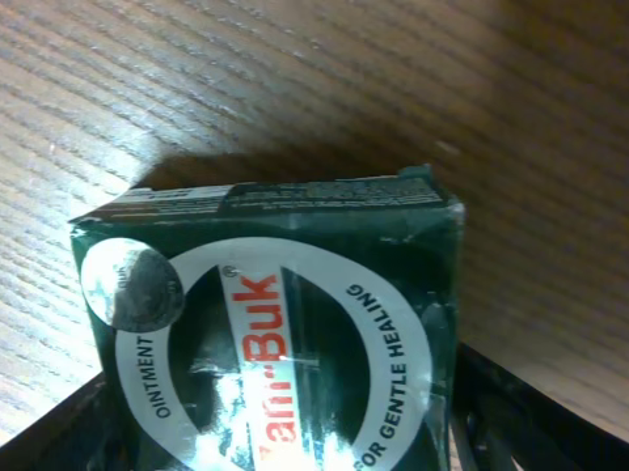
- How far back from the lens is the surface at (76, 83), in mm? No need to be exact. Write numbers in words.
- Seventy-seven millimetres.
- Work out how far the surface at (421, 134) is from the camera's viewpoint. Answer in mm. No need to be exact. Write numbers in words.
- Eighty millimetres.
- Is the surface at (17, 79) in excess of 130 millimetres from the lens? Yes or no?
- No.
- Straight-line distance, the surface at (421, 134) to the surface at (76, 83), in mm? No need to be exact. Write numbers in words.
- Sixty-six millimetres.
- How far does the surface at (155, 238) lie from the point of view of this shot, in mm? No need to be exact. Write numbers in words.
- Sixty-one millimetres.
